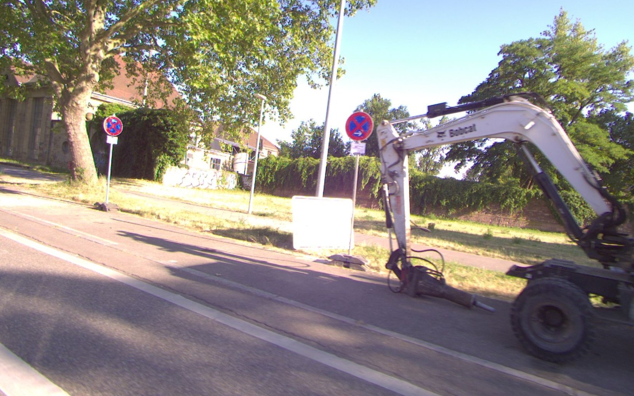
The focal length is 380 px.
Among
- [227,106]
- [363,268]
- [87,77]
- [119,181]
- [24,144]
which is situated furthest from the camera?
[24,144]

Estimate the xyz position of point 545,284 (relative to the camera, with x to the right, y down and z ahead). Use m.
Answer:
(2.45, 0.89, 3.91)

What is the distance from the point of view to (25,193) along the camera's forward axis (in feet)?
50.3

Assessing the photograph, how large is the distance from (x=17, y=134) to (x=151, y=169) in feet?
78.5

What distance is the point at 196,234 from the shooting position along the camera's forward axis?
32.7ft

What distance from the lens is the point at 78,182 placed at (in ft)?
52.9

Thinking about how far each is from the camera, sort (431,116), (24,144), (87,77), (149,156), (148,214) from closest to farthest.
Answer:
(431,116)
(148,214)
(87,77)
(149,156)
(24,144)

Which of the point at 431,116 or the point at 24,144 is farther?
the point at 24,144

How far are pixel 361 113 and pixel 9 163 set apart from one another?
40.3m

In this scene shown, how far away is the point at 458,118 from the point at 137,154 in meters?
28.8

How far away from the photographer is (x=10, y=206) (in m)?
11.8

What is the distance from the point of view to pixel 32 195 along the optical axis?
1479 cm

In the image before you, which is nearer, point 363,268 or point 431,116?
point 431,116

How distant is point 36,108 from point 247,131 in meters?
32.8

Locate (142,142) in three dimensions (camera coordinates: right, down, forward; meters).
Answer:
(-13.09, -4.00, 29.37)

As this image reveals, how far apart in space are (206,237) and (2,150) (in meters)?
48.4

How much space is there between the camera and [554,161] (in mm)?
4881

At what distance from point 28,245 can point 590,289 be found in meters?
9.06

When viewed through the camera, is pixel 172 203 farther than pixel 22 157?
No

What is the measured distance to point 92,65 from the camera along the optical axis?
51.0 feet

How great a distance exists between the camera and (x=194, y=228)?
1075 centimetres

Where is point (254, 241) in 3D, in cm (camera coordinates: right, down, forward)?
(-153, 104, 950)

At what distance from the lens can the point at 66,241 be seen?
307 inches
